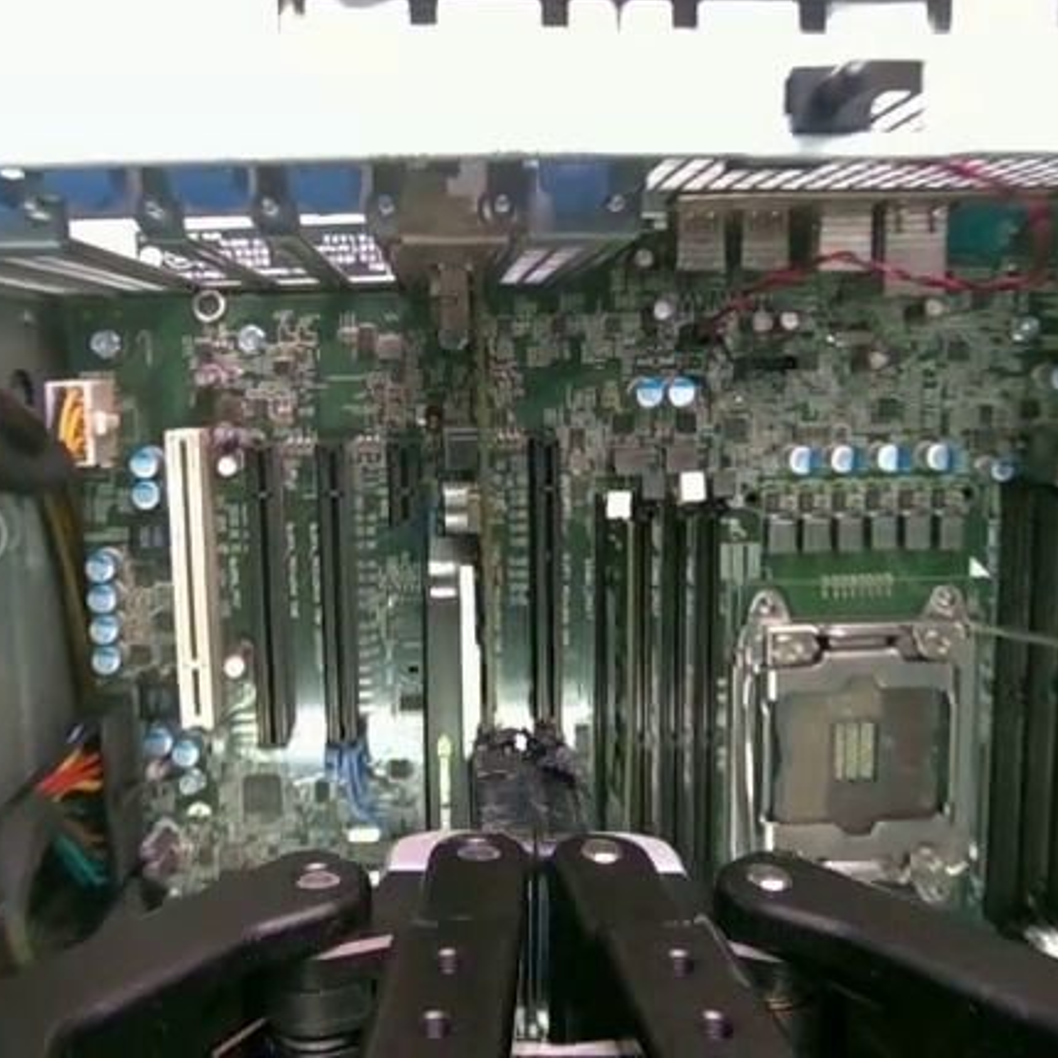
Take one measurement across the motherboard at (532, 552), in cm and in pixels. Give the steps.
Physical span ~ 27.4 cm
Endpoints: (92, 552), (1007, 552)
Span in the image = 1007 - 92 = 915 px
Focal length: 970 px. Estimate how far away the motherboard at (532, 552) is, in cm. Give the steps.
Distance from the camera = focal length * physical span / span in the image = 970 * 27.4 / 915 = 29.0 cm
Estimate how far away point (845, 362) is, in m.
0.287
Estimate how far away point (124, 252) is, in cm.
19.7
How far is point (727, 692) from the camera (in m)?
0.294
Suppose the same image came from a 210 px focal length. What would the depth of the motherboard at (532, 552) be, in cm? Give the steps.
Distance from the camera = focal length * physical span / span in the image = 210 * 27.4 / 915 = 6.3 cm
